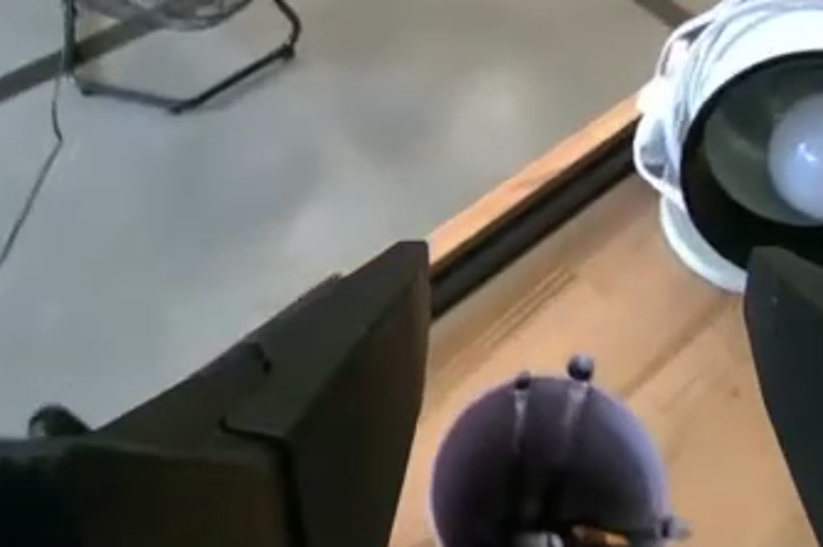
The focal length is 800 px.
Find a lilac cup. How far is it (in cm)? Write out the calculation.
Position in the image: (550, 489)
Edges: (437, 534), (655, 457)
Span in the image = √((655 − 437)² + (534 − 457)²) = 231 px
Actual span ≈ 7.7 cm
Distance from the camera = focal length × actual span ÷ span in the image = 800 × 7.7 ÷ 231 = 26.7 cm
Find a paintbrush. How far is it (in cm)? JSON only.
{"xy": [595, 538], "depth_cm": 24.7}
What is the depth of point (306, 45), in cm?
171.2
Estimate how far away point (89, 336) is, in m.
1.264
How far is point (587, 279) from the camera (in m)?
0.446
